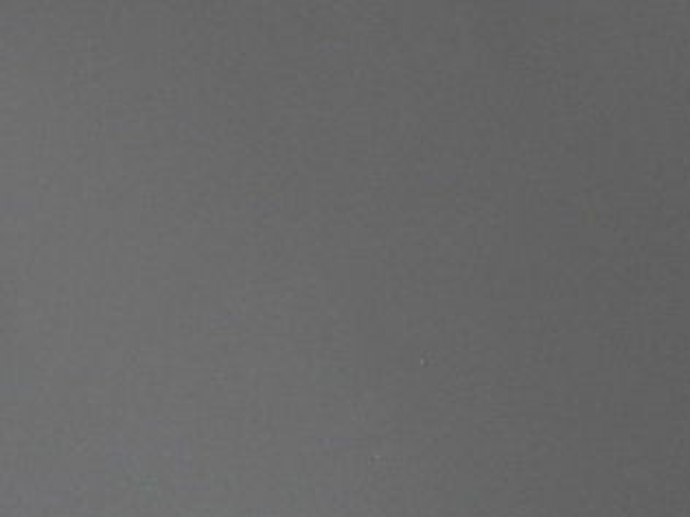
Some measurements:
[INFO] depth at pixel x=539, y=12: 31.1 centimeters
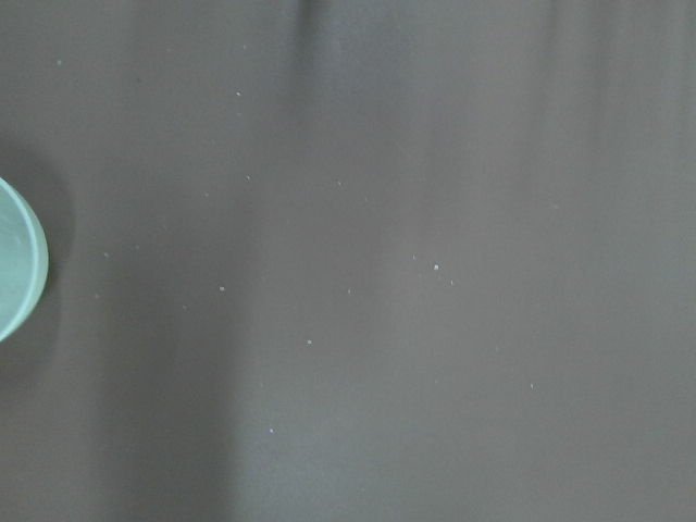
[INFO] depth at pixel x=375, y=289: 39.4 centimeters
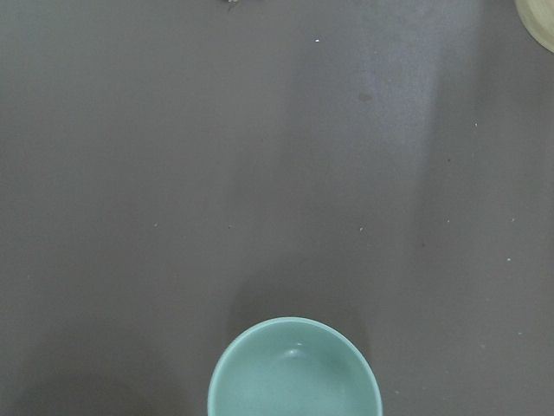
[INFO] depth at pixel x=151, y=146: 42.6 centimeters
